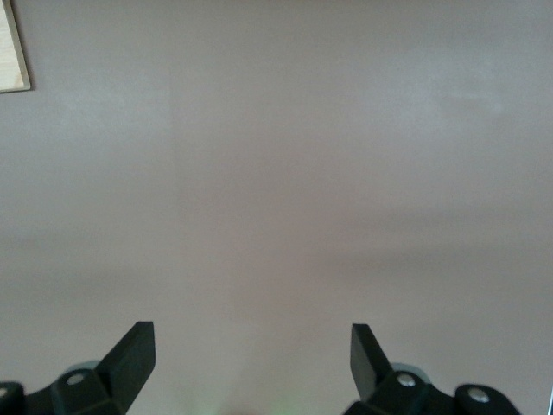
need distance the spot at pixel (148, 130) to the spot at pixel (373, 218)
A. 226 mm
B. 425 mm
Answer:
B
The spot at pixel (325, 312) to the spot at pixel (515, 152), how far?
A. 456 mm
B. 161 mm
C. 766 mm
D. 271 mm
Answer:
A
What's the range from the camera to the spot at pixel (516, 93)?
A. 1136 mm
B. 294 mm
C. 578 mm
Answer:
C
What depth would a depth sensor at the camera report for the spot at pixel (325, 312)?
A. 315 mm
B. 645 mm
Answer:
B
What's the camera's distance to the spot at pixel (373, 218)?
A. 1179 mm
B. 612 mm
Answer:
B
